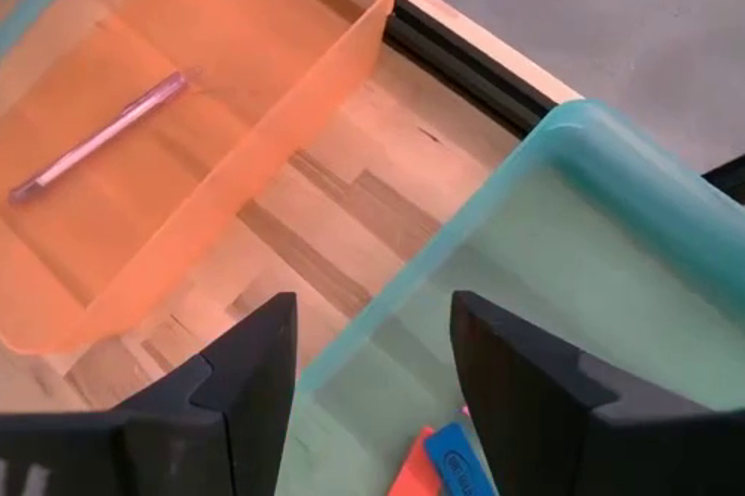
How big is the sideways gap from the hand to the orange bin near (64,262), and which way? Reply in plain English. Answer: About 17.4 cm left.
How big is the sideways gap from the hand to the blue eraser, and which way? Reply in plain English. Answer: About 4.4 cm right.
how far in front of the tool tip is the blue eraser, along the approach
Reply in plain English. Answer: Around 8.4 cm to go.
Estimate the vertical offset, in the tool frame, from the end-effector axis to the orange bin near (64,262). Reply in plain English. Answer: The gripper should go 6.5 cm down.
